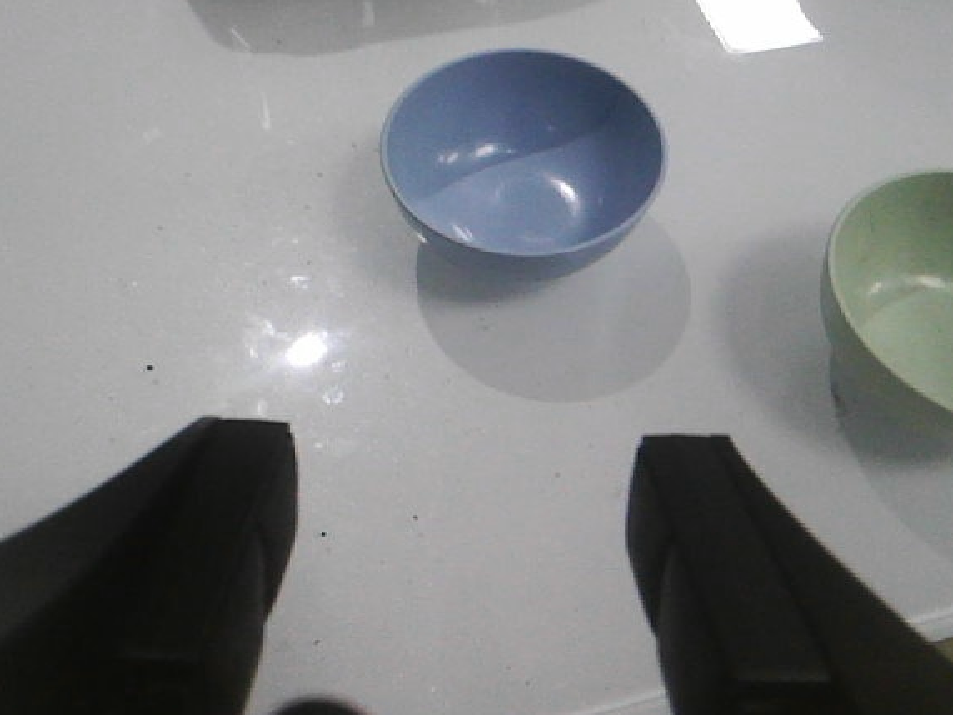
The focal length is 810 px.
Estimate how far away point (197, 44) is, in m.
0.502
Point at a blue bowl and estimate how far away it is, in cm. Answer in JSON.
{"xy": [525, 155], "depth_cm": 44.0}
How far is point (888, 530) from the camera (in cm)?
33.8
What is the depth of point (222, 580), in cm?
8.5
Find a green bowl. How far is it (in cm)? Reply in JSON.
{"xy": [913, 274], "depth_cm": 38.9}
